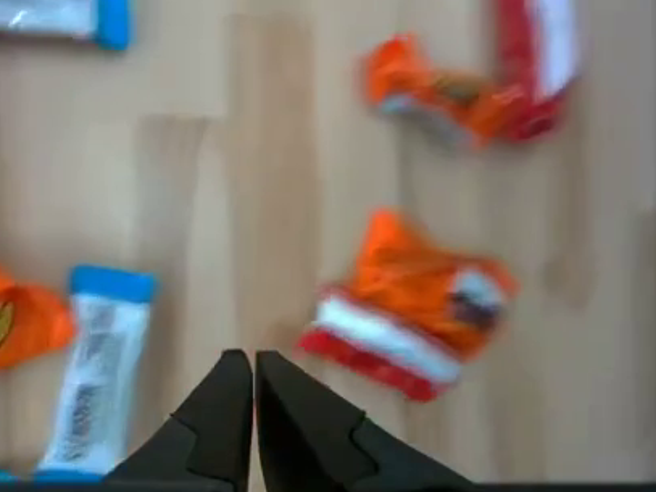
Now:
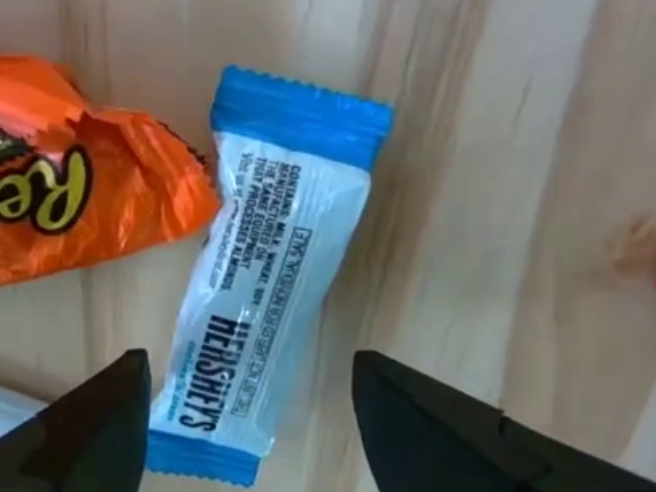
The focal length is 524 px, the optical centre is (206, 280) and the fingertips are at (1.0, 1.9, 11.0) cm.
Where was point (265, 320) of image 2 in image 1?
[108, 382]
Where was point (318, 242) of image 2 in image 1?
[126, 340]
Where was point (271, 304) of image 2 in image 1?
[109, 373]
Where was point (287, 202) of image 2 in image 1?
[109, 324]
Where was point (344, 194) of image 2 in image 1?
[137, 316]
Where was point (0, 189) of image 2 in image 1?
out of view
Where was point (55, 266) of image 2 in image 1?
out of view
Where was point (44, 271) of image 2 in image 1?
out of view
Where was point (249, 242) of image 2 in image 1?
[93, 344]
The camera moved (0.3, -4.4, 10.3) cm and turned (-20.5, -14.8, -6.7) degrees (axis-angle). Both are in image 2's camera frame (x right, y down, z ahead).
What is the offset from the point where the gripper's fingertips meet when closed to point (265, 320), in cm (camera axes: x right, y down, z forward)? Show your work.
In image 1: (108, 382)
Lens distortion: small
Corrected for the turn = (108, 382) rotated by (20.5, 14.8, 6.7) degrees = (246, 188)
Parallax in y = 188 - 320 = -132 px
Pixels from centre = 188 - 280 = -92 px
Depth = (focal length * move down - pixels from centre * move ahead) / parallax = (524 * (-4.4) - (-92) * 10.3) / (-132) = (-2305.6 - (-947.6)) / (-132) = -1358 / (-132) = 10.3 cm
Right of the camera = (x - centre x) * depth / focal length = (265 - 206) * 10.3 / 524 = 1.2 cm
Down from the camera = (y - centre y) * depth / focal length = (320 - 280) * 10.3 / 524 = 0.8 cm
Offset = (right, down, depth) - fingertips = (1.2, 0.8, 10.3) - (1.0, 1.9, 11.0) = (0.2, -1.1, -0.7) cm
Between the fingers? maybe
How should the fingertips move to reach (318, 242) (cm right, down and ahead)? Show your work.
In image 1: (126, 340)
Lens distortion: small
Corrected for the turn = (126, 340) rotated by (20.5, 14.8, 6.7) degrees = (268, 147)
Parallax in y = 147 - 242 = -95 px
Pixels from centre = 147 - 280 = -133 px
Depth = (focal length * move down - pixels from centre * move ahead) / parallax = (524 * (-4.4) - (-133) * 10.3) / (-95) = (-2305.6 - (-1369.9)) / (-95) = -935.7 / (-95) = 9.8 cm
Right of the camera = (x - centre x) * depth / focal length = (318 - 206) * 9.8 / 524 = 2.1 cm
Down from the camera = (y - centre y) * depth / focal length = (242 - 280) * 9.8 / 524 = -0.7 cm
Offset = (right, down, depth) - fingertips = (2.1, -0.7, 9.8) - (1.0, 1.9, 11.0) = (1.1, -2.6, -1.2) cm
Between the fingers? no
